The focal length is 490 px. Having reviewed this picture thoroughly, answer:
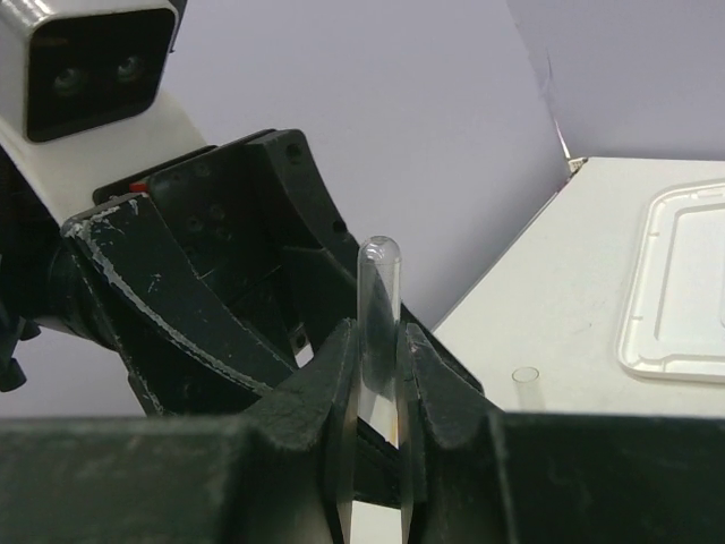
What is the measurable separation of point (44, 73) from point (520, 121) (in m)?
0.739

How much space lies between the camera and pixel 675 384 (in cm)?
44.7

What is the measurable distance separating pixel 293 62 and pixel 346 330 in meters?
0.507

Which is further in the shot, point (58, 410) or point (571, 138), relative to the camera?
point (571, 138)

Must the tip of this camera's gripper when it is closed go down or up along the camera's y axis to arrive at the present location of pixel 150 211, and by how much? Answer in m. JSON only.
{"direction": "up", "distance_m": 0.035}

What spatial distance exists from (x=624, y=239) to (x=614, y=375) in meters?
0.213

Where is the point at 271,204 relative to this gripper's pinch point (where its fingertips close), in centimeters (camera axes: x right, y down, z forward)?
(-3.7, -4.2, 2.7)

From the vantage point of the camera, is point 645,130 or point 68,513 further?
point 645,130

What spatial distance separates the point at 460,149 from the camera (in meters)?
0.714

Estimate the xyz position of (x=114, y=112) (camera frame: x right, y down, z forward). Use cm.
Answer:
(-7.6, -4.9, 15.4)

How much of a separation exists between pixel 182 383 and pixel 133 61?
0.094m

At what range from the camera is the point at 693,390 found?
0.434m

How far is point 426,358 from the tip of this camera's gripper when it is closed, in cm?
4.1

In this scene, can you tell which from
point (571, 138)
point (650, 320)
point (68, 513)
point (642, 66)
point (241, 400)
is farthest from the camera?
point (571, 138)

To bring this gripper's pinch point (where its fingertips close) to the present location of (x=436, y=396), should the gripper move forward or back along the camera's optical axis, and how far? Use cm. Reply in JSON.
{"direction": "back", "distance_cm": 6.2}

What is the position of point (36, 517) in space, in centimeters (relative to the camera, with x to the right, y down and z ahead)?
(-2.0, 1.5, 3.1)

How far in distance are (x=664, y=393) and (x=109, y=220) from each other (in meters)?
0.490

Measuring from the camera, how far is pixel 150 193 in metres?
0.150

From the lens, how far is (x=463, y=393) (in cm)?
8.8

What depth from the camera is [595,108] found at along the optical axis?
2.362 ft

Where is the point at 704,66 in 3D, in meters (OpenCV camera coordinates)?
(0.407, -0.245, 0.558)

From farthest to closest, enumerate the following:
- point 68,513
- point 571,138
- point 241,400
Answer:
point 571,138, point 241,400, point 68,513

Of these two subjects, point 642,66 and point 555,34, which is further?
point 555,34

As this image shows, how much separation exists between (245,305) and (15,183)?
9.7 centimetres

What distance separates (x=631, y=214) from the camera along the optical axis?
64.4 centimetres

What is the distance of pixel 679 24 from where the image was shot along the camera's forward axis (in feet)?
1.788

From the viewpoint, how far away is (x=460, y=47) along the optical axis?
0.675 metres
